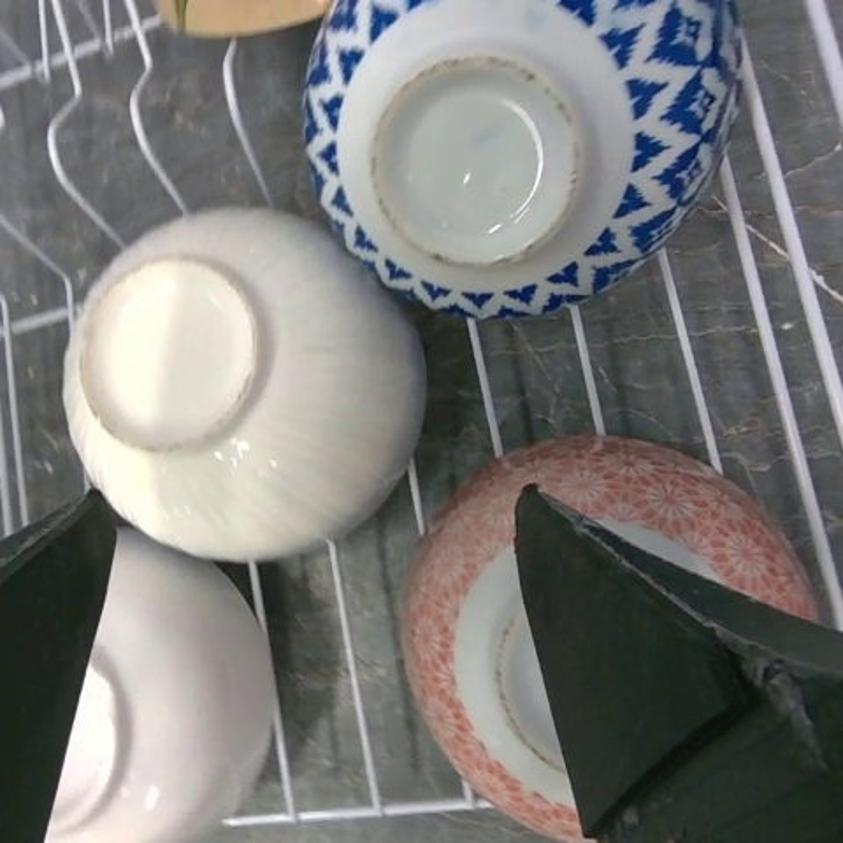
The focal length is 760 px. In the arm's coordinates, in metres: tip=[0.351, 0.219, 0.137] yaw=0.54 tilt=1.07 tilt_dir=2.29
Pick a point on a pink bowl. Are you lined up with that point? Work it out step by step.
Pink bowl: pixel (453, 598)
Spot straight below the gripper: (421, 525)
Error right in the picture: about 0.019 m
Error up in the picture: about -0.021 m
Picture right, in the arm's axes = (cos(yaw), sin(yaw)) = (cos(0.54), sin(0.54)) = (0.858, 0.514)
Picture up, in the arm's axes = (-sin(yaw), cos(yaw)) = (-0.514, 0.858)
Move = error right * picture right + error up * picture up = 0.019 * (0.858, 0.514) + (-0.021) * (-0.514, 0.858) = (0.027, -0.008) m
Target = tip + move = (0.351, 0.219) + (0.027, -0.008) = (0.378, 0.211) m
Length of the move = sqrt(0.027^2 + (-0.008)^2) = 0.028 m
Lined up (within 0.02 m)? 0.028 >= 0.02, so no
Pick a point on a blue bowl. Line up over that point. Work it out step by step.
Blue bowl: pixel (518, 150)
Spot straight below the gripper: (421, 525)
Error right in the picture: about 0.041 m
Error up in the picture: about 0.079 m
Picture right, in the arm's axes = (cos(yaw), sin(yaw)) = (cos(0.54), sin(0.54)) = (0.858, 0.514)
Picture up, in the arm's axes = (-sin(yaw), cos(yaw)) = (-0.514, 0.858)
Move = error right * picture right + error up * picture up = 0.041 * (0.858, 0.514) + 0.079 * (-0.514, 0.858) = (-0.005, 0.089) m
Target = tip + move = (0.351, 0.219) + (-0.005, 0.089) = (0.346, 0.308) m
Length of the move = sqrt((-0.005)^2 + 0.089^2) = 0.089 m
Lined up before the move (within 0.02 m)? 0.089 >= 0.02, so no
